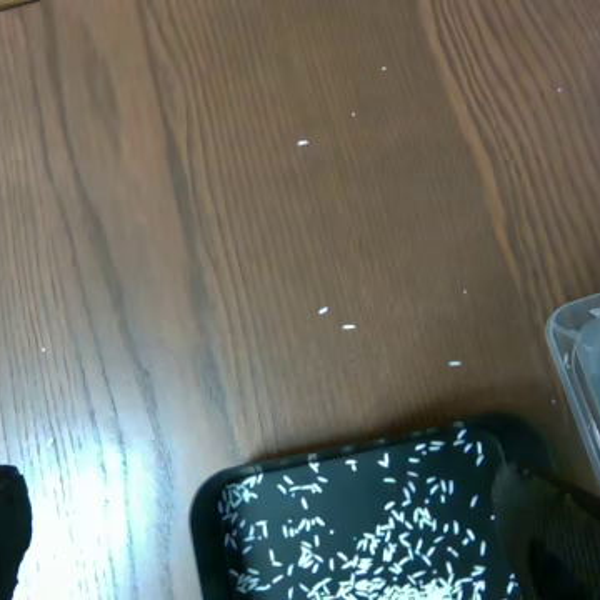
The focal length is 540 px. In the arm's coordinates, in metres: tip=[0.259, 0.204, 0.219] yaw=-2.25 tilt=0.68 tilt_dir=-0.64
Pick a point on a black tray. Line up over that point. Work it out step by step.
Black tray: at (344, 494)
Spot straight below the gripper: (265, 442)
Gap right in the picture: about 0.045 m
Gap up in the picture: about -0.028 m
Picture right, in the arm's axes = (cos(yaw), sin(yaw)) = (cos(-2.25), sin(-2.25)) = (-0.628, -0.778)
Picture up, in the arm's axes = (-sin(yaw), cos(yaw)) = (0.778, -0.628)
Move = gap right * picture right + gap up * picture up = 0.045 * (-0.628, -0.778) + (-0.028) * (0.778, -0.628) = (-0.050, -0.017) m
New position = tip + move = (0.259, 0.204) + (-0.050, -0.017) = (0.209, 0.187) m
Distance to move = sqrt((-0.050)^2 + (-0.017)^2) = 0.053 m
Already lined up (within 0.02 m)? 0.053 >= 0.02, so no
